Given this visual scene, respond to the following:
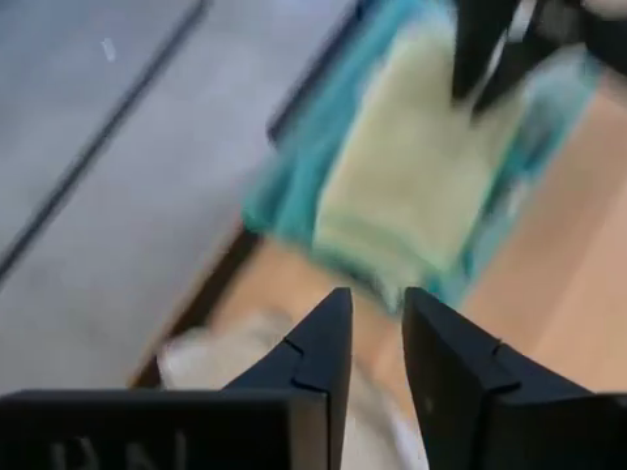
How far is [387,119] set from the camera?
0.305 m

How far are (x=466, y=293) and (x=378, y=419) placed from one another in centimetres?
11.9

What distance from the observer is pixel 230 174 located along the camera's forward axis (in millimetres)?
1368

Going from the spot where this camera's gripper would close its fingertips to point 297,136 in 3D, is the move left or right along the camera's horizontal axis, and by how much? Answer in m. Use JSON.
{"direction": "left", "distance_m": 0.030}

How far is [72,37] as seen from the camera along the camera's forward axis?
177.0 cm

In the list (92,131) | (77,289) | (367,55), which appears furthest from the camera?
(92,131)

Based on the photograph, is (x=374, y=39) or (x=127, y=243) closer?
(x=374, y=39)

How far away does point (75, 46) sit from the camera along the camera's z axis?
5.730ft

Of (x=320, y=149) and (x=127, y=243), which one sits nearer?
(x=320, y=149)

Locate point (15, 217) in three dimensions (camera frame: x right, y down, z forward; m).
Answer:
(-1.032, -0.061, 1.515)

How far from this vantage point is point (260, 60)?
1514 mm

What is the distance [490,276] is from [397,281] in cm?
10.2

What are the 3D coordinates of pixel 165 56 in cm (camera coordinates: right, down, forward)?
(-55.5, -67.0, 162.2)

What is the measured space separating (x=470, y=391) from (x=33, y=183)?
1.813 meters

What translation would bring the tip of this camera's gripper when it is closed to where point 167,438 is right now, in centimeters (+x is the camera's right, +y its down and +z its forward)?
(-2.9, -0.3, -7.3)

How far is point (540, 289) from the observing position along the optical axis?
32.0 cm

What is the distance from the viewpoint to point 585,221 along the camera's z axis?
0.328m

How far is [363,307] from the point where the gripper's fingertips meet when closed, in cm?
24.6

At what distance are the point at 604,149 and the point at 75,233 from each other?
59.00 inches

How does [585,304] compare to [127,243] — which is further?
[127,243]

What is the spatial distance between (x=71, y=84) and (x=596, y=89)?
182.5 cm

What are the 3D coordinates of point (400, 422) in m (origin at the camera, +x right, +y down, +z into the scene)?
(0.066, 0.141, 0.312)

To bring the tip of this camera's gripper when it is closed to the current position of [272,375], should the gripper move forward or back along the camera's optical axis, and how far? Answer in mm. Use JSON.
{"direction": "back", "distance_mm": 45}

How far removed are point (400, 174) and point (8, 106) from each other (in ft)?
6.409

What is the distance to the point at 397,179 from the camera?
29.1cm

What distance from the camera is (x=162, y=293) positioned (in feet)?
4.176

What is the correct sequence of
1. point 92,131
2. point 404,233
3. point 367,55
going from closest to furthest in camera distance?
point 404,233
point 367,55
point 92,131
